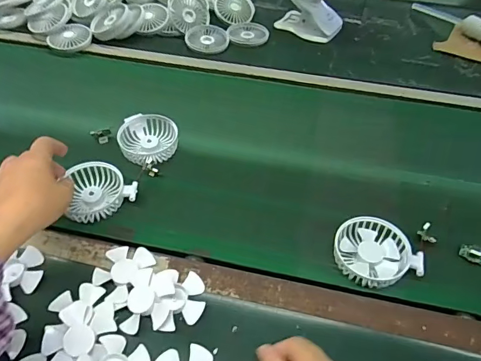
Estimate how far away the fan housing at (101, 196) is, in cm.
57.8
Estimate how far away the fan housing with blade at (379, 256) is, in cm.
51.1
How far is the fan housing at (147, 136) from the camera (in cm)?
65.0
